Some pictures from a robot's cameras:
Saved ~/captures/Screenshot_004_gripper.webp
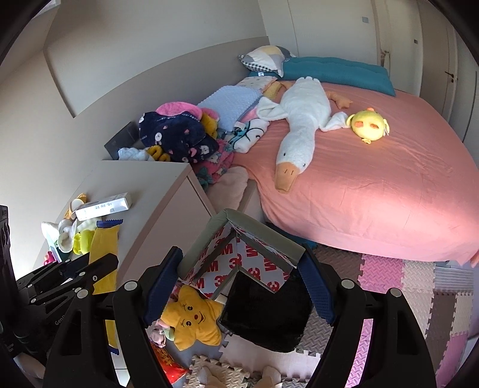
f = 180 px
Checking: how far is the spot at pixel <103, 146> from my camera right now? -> approximately 56.3 centimetres
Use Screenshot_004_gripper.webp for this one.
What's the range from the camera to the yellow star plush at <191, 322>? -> approximately 71.4 centimetres
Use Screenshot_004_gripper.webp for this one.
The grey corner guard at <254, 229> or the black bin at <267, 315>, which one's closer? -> the grey corner guard
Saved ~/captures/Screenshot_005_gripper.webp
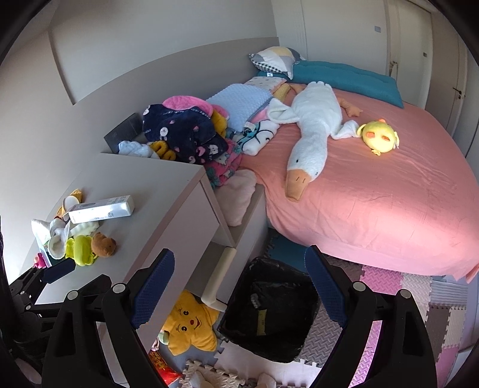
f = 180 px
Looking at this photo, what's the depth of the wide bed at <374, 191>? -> approximately 55.9 centimetres
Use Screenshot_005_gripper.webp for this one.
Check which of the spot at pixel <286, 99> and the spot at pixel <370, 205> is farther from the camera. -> the spot at pixel <286, 99>
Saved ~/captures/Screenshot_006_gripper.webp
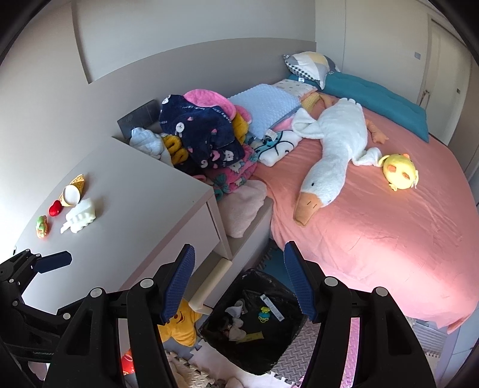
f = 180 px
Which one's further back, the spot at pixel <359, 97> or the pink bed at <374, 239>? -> the spot at pixel <359, 97>
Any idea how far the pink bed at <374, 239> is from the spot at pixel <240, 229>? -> approximately 48.7 centimetres
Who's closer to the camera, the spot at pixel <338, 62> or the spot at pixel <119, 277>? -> the spot at pixel <119, 277>
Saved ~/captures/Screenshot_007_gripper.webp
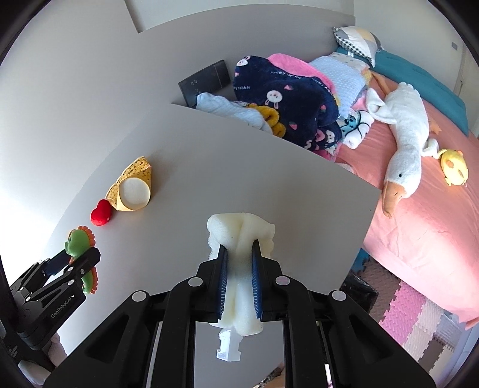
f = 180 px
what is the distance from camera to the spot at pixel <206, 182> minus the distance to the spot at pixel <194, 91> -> approximately -18.3 centimetres
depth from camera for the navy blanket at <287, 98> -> approximately 37.6 centimetres
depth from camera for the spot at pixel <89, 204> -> approximately 28.4 centimetres
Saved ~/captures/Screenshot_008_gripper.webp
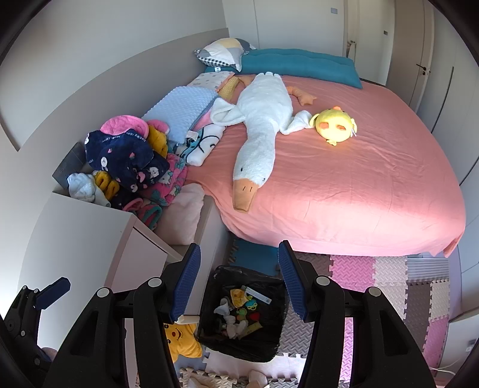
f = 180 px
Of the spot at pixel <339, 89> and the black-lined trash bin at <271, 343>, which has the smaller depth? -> the black-lined trash bin at <271, 343>
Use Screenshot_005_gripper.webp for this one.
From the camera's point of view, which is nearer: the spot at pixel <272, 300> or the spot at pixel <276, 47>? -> the spot at pixel <272, 300>
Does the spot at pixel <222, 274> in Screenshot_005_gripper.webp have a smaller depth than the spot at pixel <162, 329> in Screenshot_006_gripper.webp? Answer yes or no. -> yes
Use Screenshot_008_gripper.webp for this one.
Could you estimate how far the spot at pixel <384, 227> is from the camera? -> approximately 57.7 centimetres
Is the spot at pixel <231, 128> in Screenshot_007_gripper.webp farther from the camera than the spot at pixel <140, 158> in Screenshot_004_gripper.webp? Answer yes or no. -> no
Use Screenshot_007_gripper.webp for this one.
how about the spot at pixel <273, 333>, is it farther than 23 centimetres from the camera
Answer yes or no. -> no
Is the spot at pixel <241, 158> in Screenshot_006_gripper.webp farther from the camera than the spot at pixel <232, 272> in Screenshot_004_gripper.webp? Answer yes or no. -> yes
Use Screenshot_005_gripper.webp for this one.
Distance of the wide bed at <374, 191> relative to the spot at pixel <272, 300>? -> approximately 65.1 centimetres
